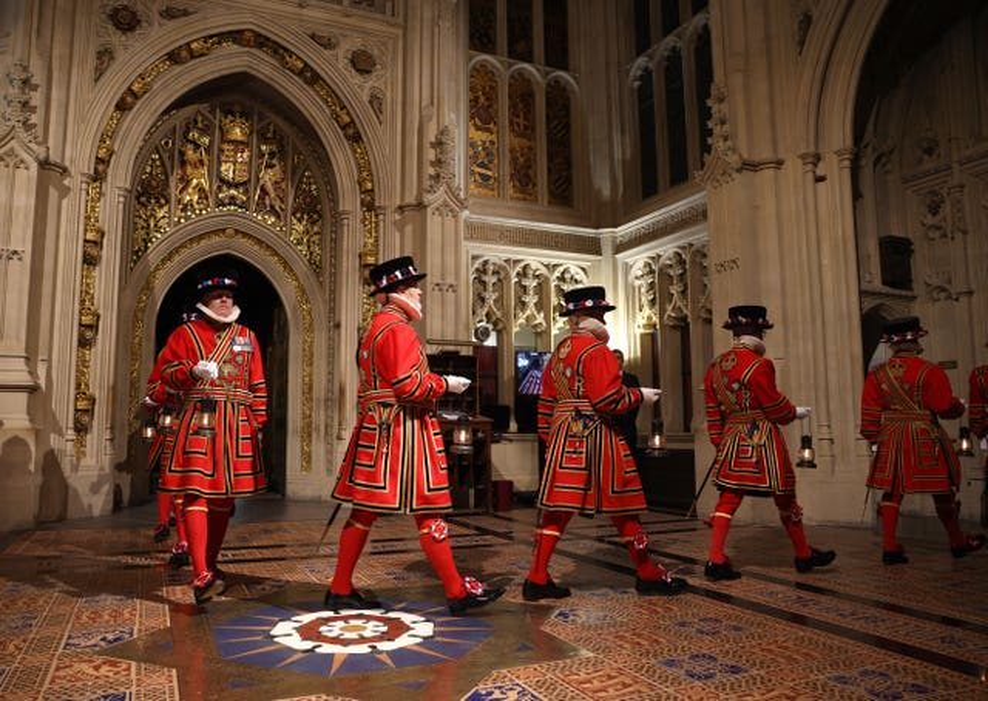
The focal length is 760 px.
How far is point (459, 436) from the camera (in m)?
4.312
